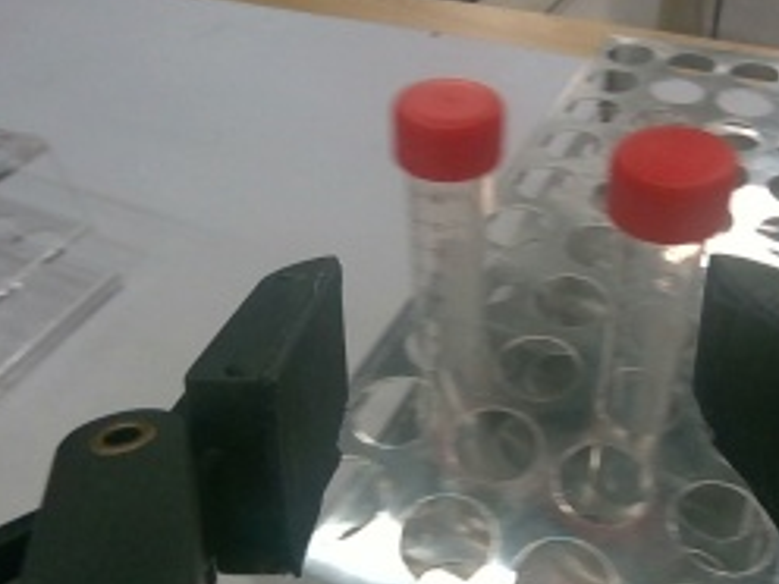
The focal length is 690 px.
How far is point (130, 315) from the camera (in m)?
0.28
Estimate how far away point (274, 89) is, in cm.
40.6
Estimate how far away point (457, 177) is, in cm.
12.5
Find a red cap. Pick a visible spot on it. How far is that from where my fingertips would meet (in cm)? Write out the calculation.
Where the fingertips would meet: at (527, 353), depth ≈ 11.2 cm
Red cap: at (447, 108), depth ≈ 12.4 cm
Ahead = object depth - fingertip depth = 12.4 - 11.2 = 1.2 cm
Right of the fingertips ≈ -1.4 cm
Down from the fingertips ≈ -4.4 cm
Straight-line distance = √(ahead² + right² + down²) = √(1.2² + (-1.4)² + (-4.4)²) = 4.8 cm
